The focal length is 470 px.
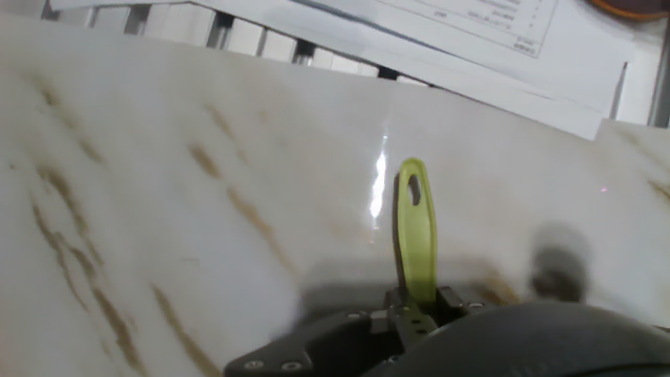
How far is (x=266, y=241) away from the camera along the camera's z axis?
233 mm

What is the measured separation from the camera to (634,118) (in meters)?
0.237

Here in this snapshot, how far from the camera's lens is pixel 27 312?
0.759 feet

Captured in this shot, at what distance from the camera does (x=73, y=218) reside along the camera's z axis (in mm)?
236

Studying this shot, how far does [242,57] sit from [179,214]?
8.6cm

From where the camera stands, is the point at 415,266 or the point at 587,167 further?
the point at 587,167

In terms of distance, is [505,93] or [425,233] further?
[505,93]

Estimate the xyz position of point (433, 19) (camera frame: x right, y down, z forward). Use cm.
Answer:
(4.7, -8.7, 24.1)

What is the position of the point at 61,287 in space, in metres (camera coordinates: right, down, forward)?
(-0.137, 0.047, 0.232)

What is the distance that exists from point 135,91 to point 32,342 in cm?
13.3

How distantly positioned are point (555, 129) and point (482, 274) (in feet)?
0.266

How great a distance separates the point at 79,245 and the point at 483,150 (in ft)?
0.673

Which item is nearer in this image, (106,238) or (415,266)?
(415,266)

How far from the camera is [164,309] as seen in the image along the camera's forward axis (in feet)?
0.754

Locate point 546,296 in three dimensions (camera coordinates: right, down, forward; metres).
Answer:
(0.098, 0.051, 0.227)

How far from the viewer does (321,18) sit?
0.801 ft

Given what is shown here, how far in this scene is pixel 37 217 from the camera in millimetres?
237

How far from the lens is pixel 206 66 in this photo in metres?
0.244

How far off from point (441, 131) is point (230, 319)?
13.9 centimetres

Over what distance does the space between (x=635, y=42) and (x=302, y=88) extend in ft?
0.559

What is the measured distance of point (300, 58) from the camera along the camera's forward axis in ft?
0.803
